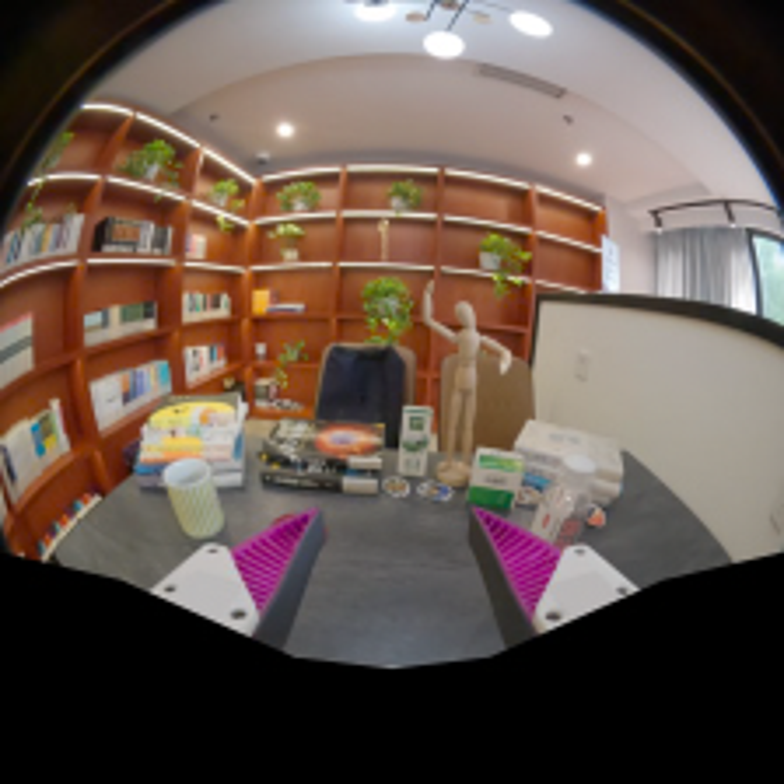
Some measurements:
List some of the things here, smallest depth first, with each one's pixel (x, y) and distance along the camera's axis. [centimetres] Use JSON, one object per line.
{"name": "striped cup", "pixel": [173, 474], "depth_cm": 35.4}
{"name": "green and white box", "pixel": [495, 477], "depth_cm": 46.2}
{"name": "wooden mannequin", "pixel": [463, 386], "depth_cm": 51.8}
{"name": "green and white box", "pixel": [414, 449], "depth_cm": 55.5}
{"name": "book", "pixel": [295, 442], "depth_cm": 57.4}
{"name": "black chair", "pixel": [358, 383], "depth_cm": 113.5}
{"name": "green potted plant", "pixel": [225, 194], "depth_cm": 165.9}
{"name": "green potted plant", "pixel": [299, 197], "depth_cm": 201.1}
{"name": "green potted plant", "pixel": [404, 194], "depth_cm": 201.9}
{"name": "green potted plant", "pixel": [502, 257], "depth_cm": 207.9}
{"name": "green potted plant", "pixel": [288, 236], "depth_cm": 217.6}
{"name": "green potted plant", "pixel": [386, 299], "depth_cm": 223.4}
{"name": "green potted plant", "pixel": [292, 351], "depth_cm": 249.7}

